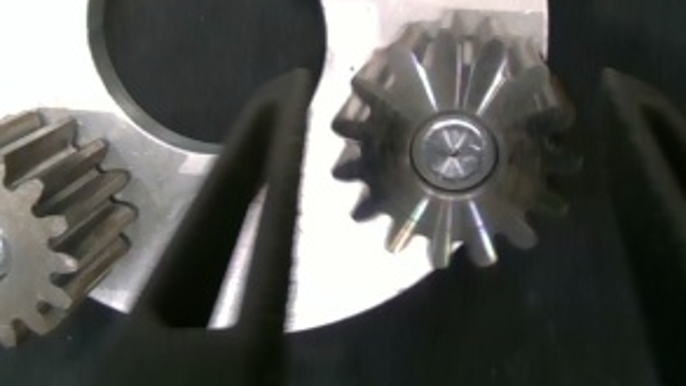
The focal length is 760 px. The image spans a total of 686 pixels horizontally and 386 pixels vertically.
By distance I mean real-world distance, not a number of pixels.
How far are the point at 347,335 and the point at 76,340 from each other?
68 mm

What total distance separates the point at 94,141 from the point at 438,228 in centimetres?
8.1

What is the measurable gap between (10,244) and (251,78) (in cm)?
5.7

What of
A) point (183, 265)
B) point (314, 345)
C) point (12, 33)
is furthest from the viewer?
point (314, 345)

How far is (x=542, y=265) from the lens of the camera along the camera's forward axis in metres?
0.17

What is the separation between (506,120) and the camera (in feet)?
0.38

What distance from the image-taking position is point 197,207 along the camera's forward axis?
94 millimetres

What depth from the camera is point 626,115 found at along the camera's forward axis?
107 millimetres

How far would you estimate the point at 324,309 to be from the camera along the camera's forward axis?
0.563 feet

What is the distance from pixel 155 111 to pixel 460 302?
8.0cm

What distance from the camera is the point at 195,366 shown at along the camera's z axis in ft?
0.25

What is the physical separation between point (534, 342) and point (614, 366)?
0.02 metres

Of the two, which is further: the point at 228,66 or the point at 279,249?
the point at 228,66

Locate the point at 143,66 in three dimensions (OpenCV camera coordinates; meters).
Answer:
(-0.043, -0.028, 0.165)

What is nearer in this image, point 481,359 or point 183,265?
point 183,265

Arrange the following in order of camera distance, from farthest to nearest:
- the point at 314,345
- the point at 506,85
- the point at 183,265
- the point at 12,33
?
the point at 314,345 → the point at 12,33 → the point at 506,85 → the point at 183,265

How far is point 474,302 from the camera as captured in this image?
6.85 inches

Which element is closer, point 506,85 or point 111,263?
point 506,85

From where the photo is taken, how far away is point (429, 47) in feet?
0.39

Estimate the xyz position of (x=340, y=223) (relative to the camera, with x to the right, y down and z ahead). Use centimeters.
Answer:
(0.0, 0.6, 16.4)

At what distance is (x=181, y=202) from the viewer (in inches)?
6.59

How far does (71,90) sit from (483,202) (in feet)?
0.31

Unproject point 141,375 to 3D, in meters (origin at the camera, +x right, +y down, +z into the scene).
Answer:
(-0.019, 0.017, 0.075)
